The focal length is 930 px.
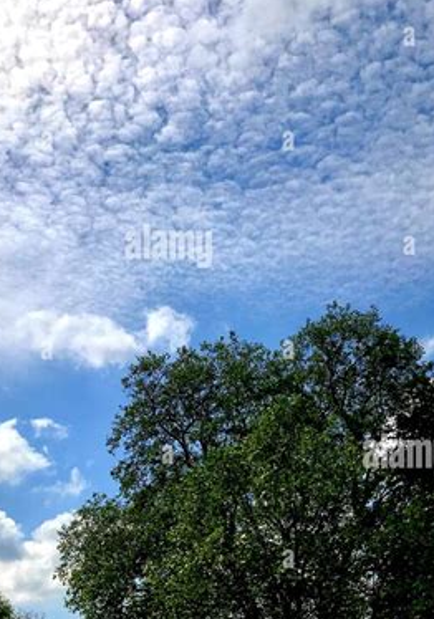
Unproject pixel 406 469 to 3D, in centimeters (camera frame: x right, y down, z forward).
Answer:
(966, 818, 4824)

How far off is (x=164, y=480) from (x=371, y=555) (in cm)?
1604

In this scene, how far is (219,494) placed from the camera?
122ft

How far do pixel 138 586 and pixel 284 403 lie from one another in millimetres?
12857

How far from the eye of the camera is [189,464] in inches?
1922

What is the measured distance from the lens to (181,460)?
49046 millimetres

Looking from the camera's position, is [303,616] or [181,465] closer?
[303,616]

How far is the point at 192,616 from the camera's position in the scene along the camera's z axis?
3583cm

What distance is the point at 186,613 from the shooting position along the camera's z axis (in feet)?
118

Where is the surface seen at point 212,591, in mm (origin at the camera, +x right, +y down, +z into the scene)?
(-172, 10749, 35624)

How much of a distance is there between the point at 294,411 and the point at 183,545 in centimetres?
742

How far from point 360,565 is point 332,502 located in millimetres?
2589

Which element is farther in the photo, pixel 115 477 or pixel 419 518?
pixel 115 477

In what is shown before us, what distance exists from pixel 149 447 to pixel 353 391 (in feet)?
37.1

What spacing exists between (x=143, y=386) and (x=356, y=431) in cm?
1167

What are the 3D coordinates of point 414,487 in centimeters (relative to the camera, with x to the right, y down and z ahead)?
(881, 796, 4218)

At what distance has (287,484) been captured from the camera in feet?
120

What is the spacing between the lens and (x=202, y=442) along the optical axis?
48.8 metres

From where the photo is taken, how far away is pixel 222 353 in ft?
167

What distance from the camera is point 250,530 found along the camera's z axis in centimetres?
3665

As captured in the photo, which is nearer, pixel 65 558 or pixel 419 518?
pixel 419 518
